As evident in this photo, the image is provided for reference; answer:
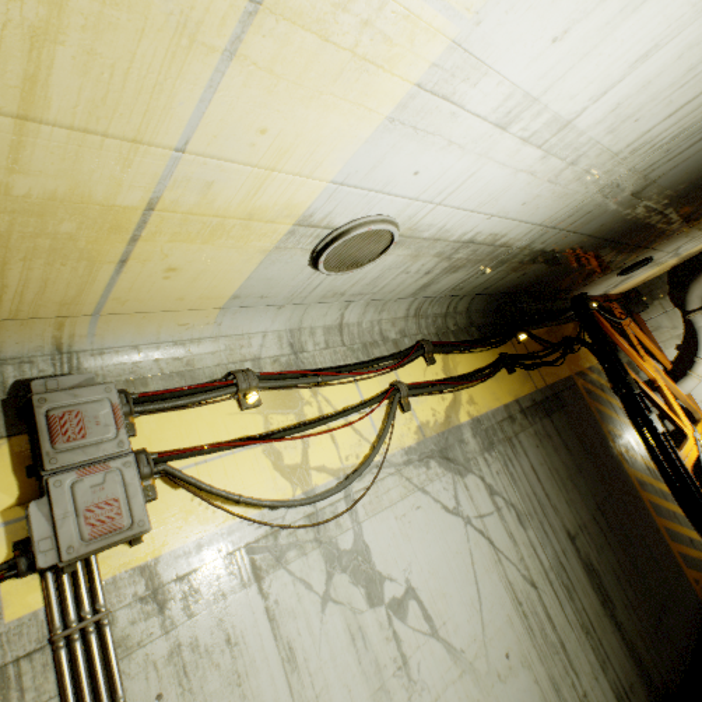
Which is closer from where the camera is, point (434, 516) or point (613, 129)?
point (613, 129)

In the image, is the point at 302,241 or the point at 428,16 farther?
the point at 302,241

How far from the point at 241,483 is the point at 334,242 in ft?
7.27

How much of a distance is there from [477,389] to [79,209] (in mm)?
5881

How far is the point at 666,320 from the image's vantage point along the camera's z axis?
14.8m

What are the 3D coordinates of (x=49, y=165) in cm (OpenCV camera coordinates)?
(-139, -86, 199)

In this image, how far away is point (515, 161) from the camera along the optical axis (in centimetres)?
367

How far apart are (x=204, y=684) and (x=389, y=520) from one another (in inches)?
85.1

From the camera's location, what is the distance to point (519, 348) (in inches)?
332

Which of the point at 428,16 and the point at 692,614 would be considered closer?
the point at 428,16

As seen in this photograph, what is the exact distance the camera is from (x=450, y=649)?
4611 millimetres

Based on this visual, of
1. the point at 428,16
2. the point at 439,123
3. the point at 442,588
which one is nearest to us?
the point at 428,16

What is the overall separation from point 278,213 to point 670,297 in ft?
52.4

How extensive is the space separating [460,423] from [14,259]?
5.34 m

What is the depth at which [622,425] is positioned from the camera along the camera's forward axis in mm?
9855

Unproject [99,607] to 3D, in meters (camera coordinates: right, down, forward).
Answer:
(-1.61, 1.63, 3.01)

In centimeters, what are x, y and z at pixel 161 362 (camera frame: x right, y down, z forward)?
(-167, 9, 395)

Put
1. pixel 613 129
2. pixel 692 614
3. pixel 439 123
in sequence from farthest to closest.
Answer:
pixel 692 614 → pixel 613 129 → pixel 439 123

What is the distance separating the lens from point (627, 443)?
9552 millimetres

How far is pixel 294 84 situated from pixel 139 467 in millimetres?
2806

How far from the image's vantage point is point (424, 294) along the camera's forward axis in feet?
20.5

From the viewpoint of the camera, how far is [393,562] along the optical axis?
4.62 meters

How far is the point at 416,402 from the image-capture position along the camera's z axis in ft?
19.4
